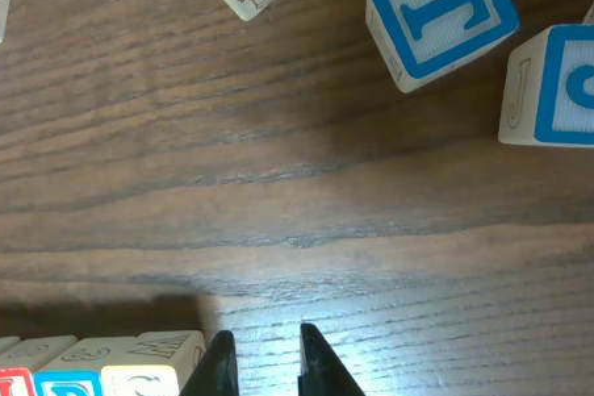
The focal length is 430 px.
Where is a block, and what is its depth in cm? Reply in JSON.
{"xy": [590, 86], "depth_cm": 10.8}
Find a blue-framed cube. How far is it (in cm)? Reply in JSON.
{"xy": [70, 395], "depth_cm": 16.0}
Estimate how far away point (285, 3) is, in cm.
15.2
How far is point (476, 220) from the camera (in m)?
0.15
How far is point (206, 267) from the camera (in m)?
0.17
